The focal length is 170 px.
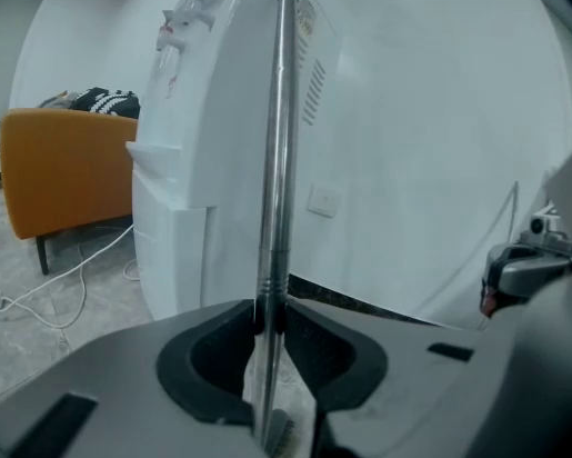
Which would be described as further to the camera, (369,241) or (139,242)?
(369,241)

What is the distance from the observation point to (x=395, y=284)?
52.6 cm

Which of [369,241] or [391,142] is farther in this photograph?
[369,241]

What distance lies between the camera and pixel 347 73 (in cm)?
37.5

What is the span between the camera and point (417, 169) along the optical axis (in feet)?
1.35

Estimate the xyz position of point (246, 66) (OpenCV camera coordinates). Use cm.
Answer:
(-3.8, -17.0, 12.6)

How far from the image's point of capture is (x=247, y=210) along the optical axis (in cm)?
23.1

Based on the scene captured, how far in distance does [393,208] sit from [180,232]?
0.54m

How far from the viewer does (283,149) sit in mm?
92

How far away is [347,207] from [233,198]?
39.9 centimetres

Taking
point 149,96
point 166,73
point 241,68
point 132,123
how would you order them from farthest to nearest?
point 132,123
point 149,96
point 166,73
point 241,68

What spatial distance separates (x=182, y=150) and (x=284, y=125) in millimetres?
114

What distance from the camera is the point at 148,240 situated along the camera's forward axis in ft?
0.77

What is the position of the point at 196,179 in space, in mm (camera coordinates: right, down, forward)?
(-88, -48, 145)

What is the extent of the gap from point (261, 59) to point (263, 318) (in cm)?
25.3

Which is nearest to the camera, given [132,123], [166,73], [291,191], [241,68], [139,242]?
[291,191]

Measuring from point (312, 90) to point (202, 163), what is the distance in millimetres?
244

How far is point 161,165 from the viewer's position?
158 mm

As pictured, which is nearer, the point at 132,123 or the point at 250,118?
the point at 250,118

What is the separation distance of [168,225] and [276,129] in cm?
15.1

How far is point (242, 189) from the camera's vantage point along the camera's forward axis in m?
0.21

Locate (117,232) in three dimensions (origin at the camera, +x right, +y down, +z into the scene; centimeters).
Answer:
(-82.6, 4.0, 59.5)

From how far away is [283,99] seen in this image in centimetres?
8.9
